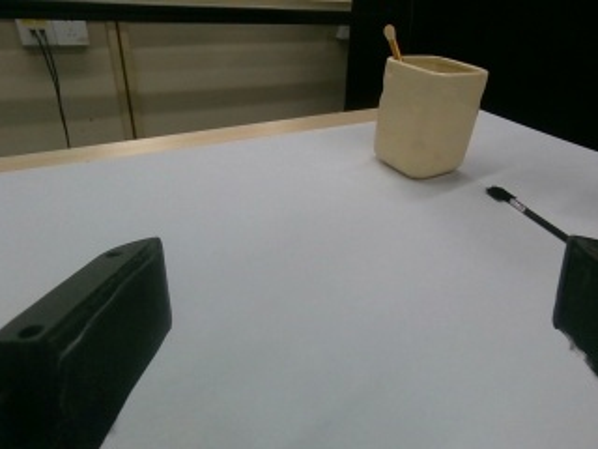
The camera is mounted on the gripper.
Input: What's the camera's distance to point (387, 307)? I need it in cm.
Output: 26.0
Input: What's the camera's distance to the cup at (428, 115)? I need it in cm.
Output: 38.2
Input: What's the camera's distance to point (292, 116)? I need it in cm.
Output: 180.7
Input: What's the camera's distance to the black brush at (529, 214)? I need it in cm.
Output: 37.4
